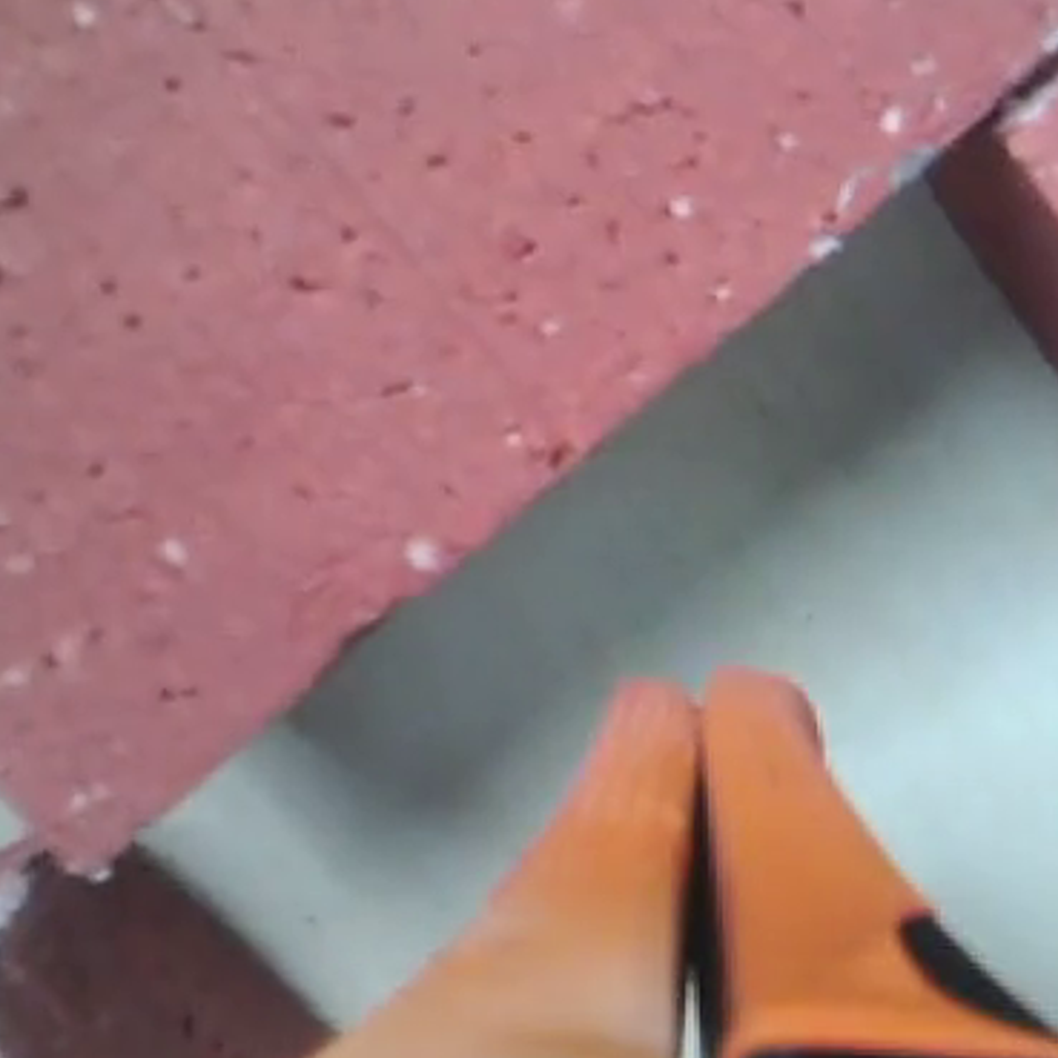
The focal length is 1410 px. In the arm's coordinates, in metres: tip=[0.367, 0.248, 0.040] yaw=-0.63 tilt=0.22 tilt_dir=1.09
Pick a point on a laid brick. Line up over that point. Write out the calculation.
Laid brick: at (50, 1013)
Spot straight below the gripper: (718, 603)
Gap right in the image ~ -0.063 m
Gap up in the image ~ -0.030 m
Image right, in the arm's axes = (cos(yaw), sin(yaw)) = (cos(-0.63), sin(-0.63)) = (0.808, -0.589)
Image up, in the arm's axes = (-sin(yaw), cos(yaw)) = (0.589, 0.808)
Move = gap right * image right + gap up * image up = -0.063 * (0.808, -0.589) + (-0.030) * (0.589, 0.808) = (-0.069, 0.013) m
New position = tip + move = (0.367, 0.248) + (-0.069, 0.013) = (0.298, 0.261) m
Distance to move = sqrt((-0.069)**2 + 0.013**2) = 0.070 m
Already lined up (within 0.02 m)? 0.070 >= 0.02, so no
